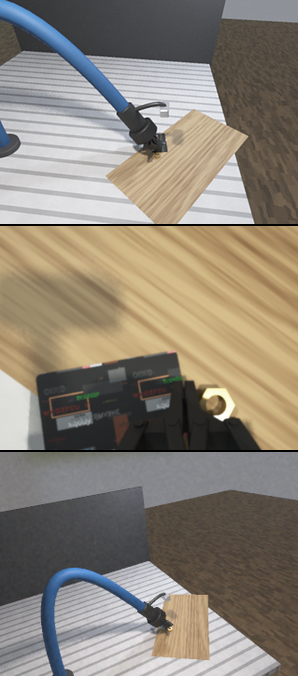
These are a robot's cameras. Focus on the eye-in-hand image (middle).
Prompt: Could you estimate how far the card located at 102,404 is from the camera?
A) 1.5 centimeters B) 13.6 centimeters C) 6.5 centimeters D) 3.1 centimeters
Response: B

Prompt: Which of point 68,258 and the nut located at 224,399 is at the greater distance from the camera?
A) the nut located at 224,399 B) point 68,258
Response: B

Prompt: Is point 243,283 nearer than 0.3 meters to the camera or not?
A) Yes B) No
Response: A

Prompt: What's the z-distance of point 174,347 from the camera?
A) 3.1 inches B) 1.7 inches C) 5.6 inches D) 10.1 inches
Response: C

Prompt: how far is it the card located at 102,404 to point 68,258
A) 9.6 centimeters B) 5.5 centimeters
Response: A

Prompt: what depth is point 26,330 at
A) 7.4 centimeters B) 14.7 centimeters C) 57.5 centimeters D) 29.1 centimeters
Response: B

